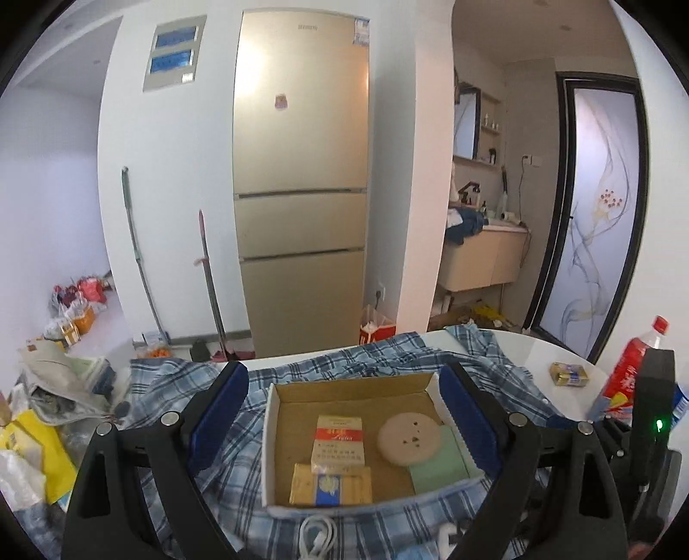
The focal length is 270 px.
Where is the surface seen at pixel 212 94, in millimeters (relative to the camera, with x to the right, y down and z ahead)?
(-712, -1064, 1005)

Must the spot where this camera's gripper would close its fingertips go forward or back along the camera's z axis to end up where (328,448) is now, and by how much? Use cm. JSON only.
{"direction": "forward", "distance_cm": 12.3}

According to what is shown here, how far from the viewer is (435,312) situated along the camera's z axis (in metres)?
2.037

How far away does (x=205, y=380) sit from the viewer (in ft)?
1.220

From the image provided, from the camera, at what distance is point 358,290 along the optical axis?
1.199 metres

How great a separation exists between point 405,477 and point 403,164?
4.180 ft

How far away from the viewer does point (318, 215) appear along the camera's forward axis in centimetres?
100.3

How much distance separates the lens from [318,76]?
29.65 inches

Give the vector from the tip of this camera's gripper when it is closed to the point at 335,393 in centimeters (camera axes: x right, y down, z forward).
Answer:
(-1.2, 11.3, 23.0)

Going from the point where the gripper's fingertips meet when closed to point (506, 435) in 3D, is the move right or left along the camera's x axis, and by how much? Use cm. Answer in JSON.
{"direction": "right", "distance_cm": 4.9}

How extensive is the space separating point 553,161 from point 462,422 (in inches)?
85.46

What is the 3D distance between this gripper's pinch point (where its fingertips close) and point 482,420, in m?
0.076

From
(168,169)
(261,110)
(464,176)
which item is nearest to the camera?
(261,110)

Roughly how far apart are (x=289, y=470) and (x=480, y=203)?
84.45 inches

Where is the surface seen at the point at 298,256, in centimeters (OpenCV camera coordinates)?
(-18.6, -13.9, 105.0)

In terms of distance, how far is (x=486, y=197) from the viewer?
71.32 inches

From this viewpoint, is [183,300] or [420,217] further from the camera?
[183,300]

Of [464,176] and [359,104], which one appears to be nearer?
[359,104]

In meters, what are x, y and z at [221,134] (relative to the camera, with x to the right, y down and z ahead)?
(-0.659, -0.840, 1.134)

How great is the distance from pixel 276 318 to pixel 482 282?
1.309m

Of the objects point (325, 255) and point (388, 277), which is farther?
point (388, 277)

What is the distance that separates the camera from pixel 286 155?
86.4cm

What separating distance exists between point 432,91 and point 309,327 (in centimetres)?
129.8

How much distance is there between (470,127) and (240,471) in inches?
88.35

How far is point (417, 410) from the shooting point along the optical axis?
352 millimetres

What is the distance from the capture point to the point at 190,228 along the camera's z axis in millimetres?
1291

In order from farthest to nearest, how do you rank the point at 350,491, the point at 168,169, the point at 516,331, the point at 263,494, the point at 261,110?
the point at 516,331
the point at 168,169
the point at 261,110
the point at 350,491
the point at 263,494
